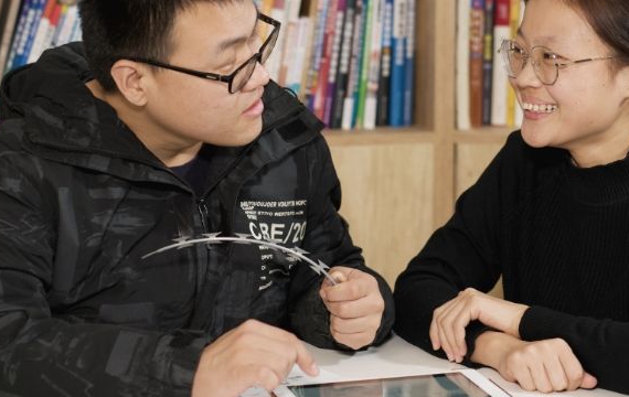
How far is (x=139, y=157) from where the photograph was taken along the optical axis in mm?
1844

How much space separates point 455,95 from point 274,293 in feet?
4.40

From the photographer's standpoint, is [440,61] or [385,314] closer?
[385,314]

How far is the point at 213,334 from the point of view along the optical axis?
1.95m

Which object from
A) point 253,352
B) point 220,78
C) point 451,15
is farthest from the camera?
point 451,15

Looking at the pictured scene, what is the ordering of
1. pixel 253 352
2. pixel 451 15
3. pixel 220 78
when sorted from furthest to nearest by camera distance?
1. pixel 451 15
2. pixel 220 78
3. pixel 253 352

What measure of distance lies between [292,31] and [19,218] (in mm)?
1504

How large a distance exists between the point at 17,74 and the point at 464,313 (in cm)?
75

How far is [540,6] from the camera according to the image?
198 cm

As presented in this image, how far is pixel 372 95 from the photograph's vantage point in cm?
324

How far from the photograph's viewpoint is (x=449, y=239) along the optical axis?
214 centimetres

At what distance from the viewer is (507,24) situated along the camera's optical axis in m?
3.26

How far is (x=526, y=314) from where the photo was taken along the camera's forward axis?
183cm

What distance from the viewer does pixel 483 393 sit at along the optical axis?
166cm

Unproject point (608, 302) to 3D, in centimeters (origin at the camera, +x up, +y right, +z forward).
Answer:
(-15, 43, 197)

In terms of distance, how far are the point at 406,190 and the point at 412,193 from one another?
16 millimetres

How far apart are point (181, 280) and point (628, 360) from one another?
2.03 feet

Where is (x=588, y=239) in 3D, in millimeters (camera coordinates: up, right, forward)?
(-60, 402, 1995)

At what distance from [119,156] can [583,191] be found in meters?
0.69

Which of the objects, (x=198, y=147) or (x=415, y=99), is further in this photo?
(x=415, y=99)

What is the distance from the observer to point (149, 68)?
1.89 metres

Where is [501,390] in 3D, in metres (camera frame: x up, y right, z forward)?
(-0.24, 0.23, 1.67)
